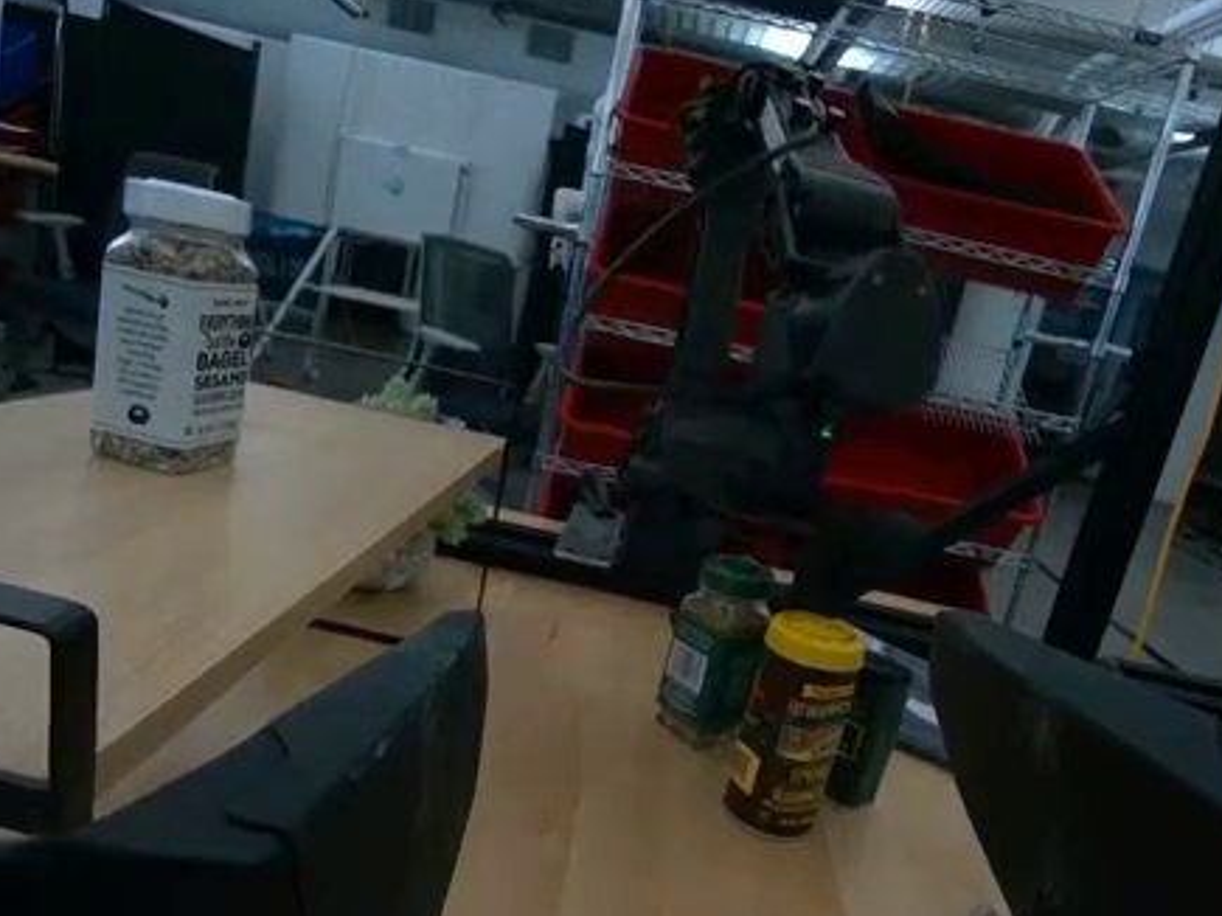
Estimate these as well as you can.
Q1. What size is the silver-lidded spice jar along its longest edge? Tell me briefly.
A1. About 10.3 centimeters, I think.

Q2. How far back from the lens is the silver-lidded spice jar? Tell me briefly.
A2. 32.1 centimeters from the camera.

